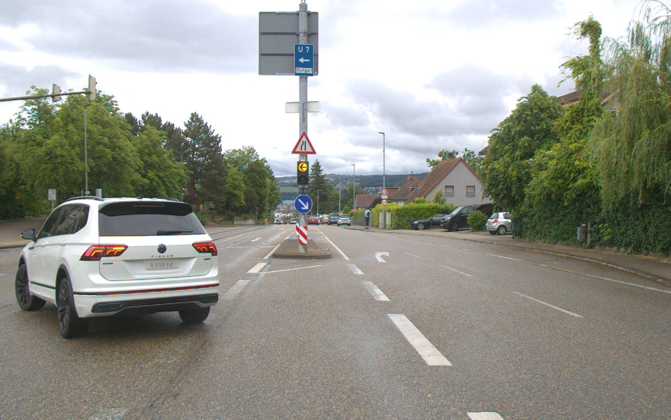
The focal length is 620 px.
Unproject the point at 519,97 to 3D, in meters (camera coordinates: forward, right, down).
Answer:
(34.61, 10.26, -5.95)

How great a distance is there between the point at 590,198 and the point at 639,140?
7.84 m

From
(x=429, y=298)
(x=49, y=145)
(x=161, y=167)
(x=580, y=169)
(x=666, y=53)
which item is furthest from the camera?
(x=161, y=167)

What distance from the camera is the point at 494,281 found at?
45.4ft

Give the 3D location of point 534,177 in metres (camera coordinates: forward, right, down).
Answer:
(27.93, 8.92, -1.38)

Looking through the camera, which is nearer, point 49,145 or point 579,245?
point 579,245

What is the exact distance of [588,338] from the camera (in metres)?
7.60

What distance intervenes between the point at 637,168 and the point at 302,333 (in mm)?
14354

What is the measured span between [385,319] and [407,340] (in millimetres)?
1519

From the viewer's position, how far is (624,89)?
67.5ft

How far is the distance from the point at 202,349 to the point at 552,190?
2298 centimetres

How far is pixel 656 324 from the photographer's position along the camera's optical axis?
28.3ft

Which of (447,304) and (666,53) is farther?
(666,53)

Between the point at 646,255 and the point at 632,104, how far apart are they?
18.3ft

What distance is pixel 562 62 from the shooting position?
25862 millimetres

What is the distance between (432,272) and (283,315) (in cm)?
740

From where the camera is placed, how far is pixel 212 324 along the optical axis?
26.3 feet

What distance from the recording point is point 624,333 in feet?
26.1

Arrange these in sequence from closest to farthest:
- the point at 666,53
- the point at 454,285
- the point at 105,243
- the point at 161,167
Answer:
the point at 105,243 → the point at 454,285 → the point at 666,53 → the point at 161,167

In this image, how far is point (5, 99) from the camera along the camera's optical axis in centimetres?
2312

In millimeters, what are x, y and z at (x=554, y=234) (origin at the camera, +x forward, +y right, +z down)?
(29370, 10301, 1097)

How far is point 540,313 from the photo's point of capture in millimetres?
9429

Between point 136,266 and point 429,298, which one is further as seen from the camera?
point 429,298
